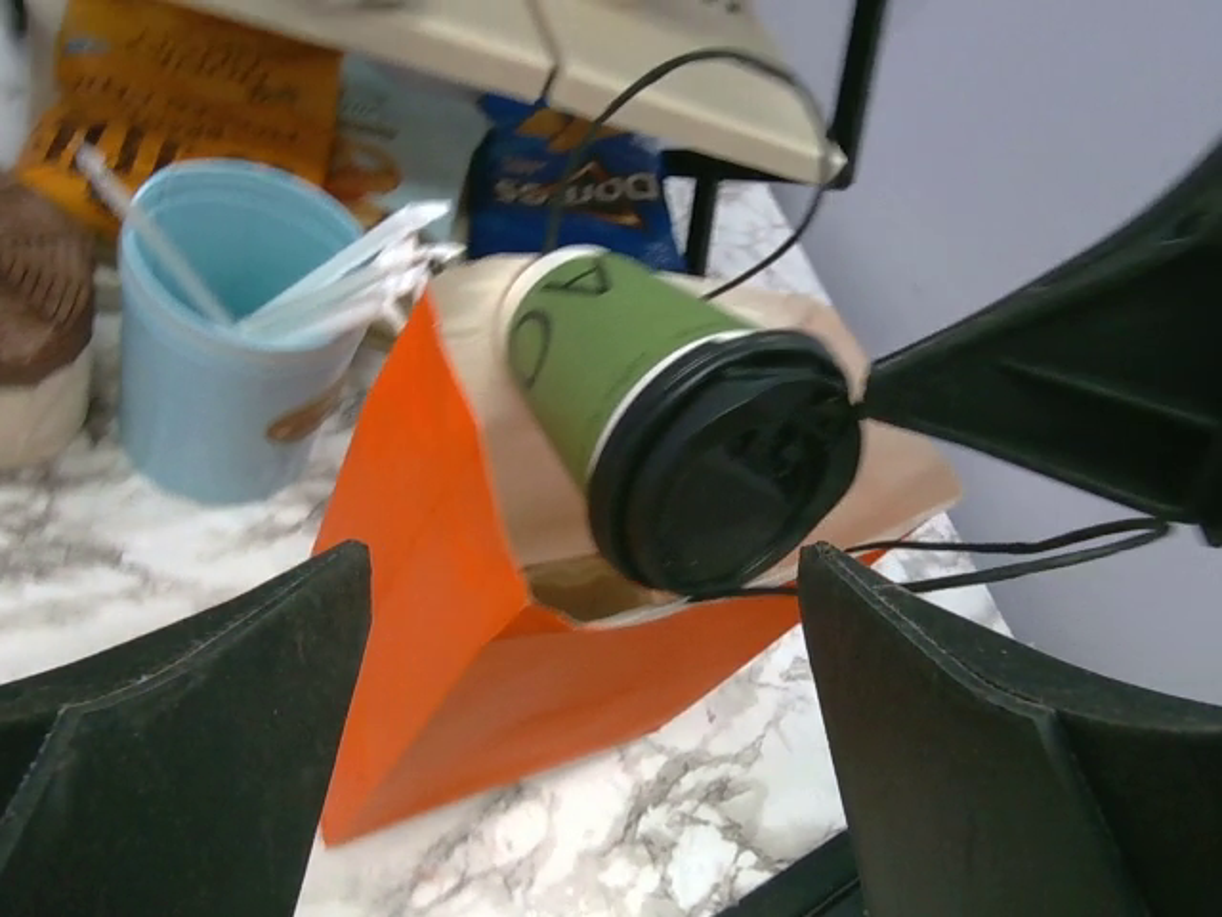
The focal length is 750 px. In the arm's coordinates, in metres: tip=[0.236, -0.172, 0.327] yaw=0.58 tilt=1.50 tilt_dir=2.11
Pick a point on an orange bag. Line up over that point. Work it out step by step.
Orange bag: pixel (485, 688)
Going straight down, the gripper lands at: (297, 817)
Gap right in the picture ~ 0.021 m
Gap up in the picture ~ 0.010 m
Picture right, in the arm's axes = (cos(yaw), sin(yaw)) = (cos(0.58), sin(0.58)) = (0.836, 0.548)
Picture up, in the arm's axes = (-sin(yaw), cos(yaw)) = (-0.548, 0.836)
Move = gap right * picture right + gap up * picture up = 0.021 * (0.836, 0.548) + 0.010 * (-0.548, 0.836) = (0.012, 0.020) m
New position = tip + move = (0.236, -0.172) + (0.012, 0.020) = (0.248, -0.152) m
Length of the move = sqrt(0.012**2 + 0.020**2) = 0.023 m
Lined up already (within 0.02 m)? 0.023 >= 0.02, so no
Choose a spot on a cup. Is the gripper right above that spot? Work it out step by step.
Cup: pixel (701, 428)
Going straight down, the gripper lands at: (297, 817)
Gap right in the picture ~ 0.032 m
Gap up in the picture ~ 0.047 m
Picture right, in the arm's axes = (cos(yaw), sin(yaw)) = (cos(0.58), sin(0.58)) = (0.836, 0.548)
Picture up, in the arm's axes = (-sin(yaw), cos(yaw)) = (-0.548, 0.836)
Move = gap right * picture right + gap up * picture up = 0.032 * (0.836, 0.548) + 0.047 * (-0.548, 0.836) = (0.001, 0.057) m
New position = tip + move = (0.236, -0.172) + (0.001, 0.057) = (0.237, -0.115) m
Length of the move = sqrt(0.001**2 + 0.057**2) = 0.057 m
Lined up (within 0.02 m)? 0.057 >= 0.02, so no
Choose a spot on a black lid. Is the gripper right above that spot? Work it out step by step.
Black lid: pixel (736, 449)
Going straight down, the gripper lands at: (297, 817)
Gap right in the picture ~ 0.047 m
Gap up in the picture ~ 0.048 m
Picture right, in the arm's axes = (cos(yaw), sin(yaw)) = (cos(0.58), sin(0.58)) = (0.836, 0.548)
Picture up, in the arm's axes = (-sin(yaw), cos(yaw)) = (-0.548, 0.836)
Move = gap right * picture right + gap up * picture up = 0.047 * (0.836, 0.548) + 0.048 * (-0.548, 0.836) = (0.013, 0.066) m
New position = tip + move = (0.236, -0.172) + (0.013, 0.066) = (0.249, -0.106) m
Length of the move = sqrt(0.013**2 + 0.066**2) = 0.067 m
Lined up (within 0.02 m)? 0.067 >= 0.02, so no
